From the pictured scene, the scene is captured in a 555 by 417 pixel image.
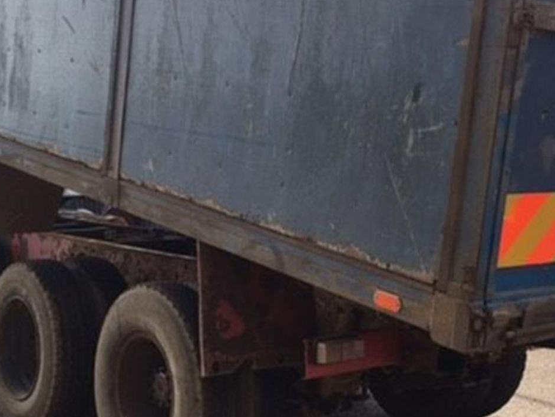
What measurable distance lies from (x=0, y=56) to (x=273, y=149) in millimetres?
2904

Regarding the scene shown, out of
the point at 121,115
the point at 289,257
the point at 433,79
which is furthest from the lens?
the point at 121,115

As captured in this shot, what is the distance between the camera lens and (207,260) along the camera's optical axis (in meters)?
5.15

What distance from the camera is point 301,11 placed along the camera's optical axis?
456 cm

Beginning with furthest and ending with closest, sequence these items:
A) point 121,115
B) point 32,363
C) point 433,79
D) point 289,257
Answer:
point 32,363, point 121,115, point 289,257, point 433,79

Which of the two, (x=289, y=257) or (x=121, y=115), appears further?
(x=121, y=115)

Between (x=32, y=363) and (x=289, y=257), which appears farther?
(x=32, y=363)

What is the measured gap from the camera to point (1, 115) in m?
6.91

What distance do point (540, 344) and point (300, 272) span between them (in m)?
1.20

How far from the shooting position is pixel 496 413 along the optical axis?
23.9 ft

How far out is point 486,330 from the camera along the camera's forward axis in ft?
12.7

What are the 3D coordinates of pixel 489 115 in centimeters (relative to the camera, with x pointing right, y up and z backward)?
(75, 33, -376)

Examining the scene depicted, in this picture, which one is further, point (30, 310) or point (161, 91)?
point (30, 310)

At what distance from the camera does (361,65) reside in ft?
13.9

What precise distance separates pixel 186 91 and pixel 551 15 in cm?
202

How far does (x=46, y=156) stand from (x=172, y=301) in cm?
159

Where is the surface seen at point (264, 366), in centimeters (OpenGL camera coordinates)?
(-6, -76, -517)

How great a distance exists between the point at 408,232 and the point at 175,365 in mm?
1720

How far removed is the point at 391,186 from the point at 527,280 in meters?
0.63

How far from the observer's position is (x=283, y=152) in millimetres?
4639

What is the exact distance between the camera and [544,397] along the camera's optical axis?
777 centimetres

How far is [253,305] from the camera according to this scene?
17.0ft

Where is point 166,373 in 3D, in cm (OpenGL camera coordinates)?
(-57, -85, -562)
